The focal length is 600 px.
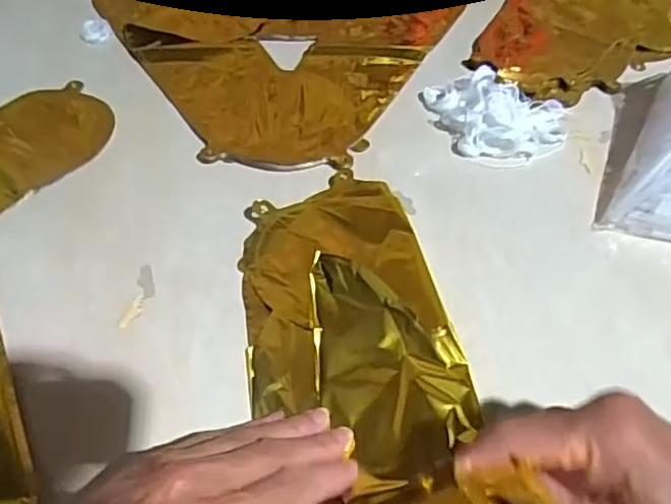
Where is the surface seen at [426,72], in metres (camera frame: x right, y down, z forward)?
(0.086, -0.170, 0.571)

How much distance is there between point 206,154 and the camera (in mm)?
486

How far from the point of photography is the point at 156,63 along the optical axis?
0.56 m

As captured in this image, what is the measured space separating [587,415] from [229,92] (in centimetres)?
40.2

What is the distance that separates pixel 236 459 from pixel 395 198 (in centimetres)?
23.8

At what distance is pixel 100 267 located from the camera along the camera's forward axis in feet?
1.36

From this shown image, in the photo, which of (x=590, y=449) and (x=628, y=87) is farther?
(x=628, y=87)

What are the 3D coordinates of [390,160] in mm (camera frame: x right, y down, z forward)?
(45, -75, 490)

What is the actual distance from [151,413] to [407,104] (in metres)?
0.34

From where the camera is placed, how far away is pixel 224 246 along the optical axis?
1.413 feet

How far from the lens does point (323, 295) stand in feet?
1.27

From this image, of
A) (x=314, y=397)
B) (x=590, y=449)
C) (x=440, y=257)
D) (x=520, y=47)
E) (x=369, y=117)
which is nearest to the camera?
(x=590, y=449)

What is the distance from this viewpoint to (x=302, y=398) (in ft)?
1.17

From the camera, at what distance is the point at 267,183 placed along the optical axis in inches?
18.49

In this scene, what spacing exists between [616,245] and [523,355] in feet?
0.41

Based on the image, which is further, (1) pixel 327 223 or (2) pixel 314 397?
(1) pixel 327 223

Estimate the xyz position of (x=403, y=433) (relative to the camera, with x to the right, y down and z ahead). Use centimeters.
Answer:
(3.9, 10.4, 34.5)

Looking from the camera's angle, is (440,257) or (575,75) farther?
(575,75)

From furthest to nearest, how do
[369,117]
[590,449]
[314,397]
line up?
[369,117], [314,397], [590,449]

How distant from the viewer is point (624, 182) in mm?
461

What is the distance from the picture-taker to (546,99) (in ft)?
1.77

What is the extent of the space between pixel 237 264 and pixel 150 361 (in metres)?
0.09

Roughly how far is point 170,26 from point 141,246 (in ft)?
0.89
